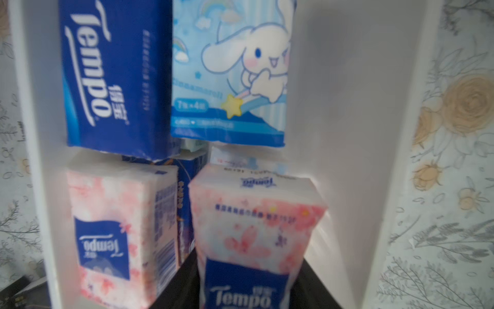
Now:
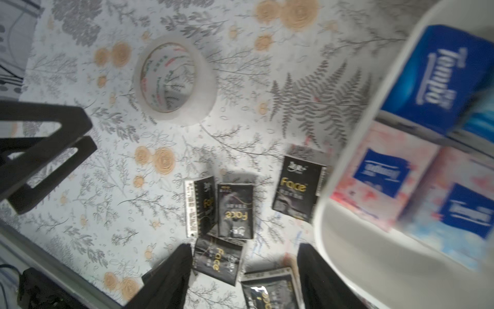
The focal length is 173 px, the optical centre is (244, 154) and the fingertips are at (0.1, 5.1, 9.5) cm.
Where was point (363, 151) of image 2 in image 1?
[73, 223]
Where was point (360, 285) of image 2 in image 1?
out of view
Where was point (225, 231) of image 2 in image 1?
out of view
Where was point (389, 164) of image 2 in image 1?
[102, 233]
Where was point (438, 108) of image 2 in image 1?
[117, 121]
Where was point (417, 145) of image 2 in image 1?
[119, 191]
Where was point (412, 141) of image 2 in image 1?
[112, 187]
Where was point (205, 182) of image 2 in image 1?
out of view
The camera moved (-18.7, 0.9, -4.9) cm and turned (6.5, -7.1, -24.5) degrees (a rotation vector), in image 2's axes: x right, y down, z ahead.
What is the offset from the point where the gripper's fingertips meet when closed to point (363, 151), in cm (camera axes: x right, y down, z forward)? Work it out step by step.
Match in image 1: (73, 223)
Lens distortion: small
Corrected for the turn = (73, 223) rotated by (-6.5, 7.1, 24.5) degrees = (92, 169)
Shift in x = 92 − 363 = -271 px
Pixels from centre = 92 − 244 = -152 px
Depth = (focal length × move right − pixels from centre × move ahead) ÷ shift = (173 × (-18.7) − (-152) × (-4.9)) ÷ (-271) = (-3235.1 − 744.8) ÷ (-271) = -3979.9 ÷ (-271) = 14.7 cm
Right of the camera = (x − centre x) × depth ÷ focal length = (363 − 244) × 14.7 ÷ 173 = 10.1 cm
Down from the camera = (y − centre y) × depth ÷ focal length = (151 − 154) × 14.7 ÷ 173 = -0.3 cm
From the fingertips = (right, down, depth) − fingertips = (10.1, -0.3, 14.7) − (0.1, 5.1, 9.5) = (10.0, -5.4, 5.2) cm
Between the fingers? no
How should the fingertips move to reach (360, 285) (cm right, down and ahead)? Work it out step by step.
Match in image 1: out of view, so can't triangulate
Depth by eye ≈ 14.6 cm
Right of the camera ≈ 9.8 cm
Down from the camera ≈ 10.4 cm
From the fingertips = (right, down, depth) − fingertips = (9.8, 10.4, 14.6) − (0.1, 5.1, 9.5) = (9.7, 5.3, 5.1) cm
Between the fingers? no
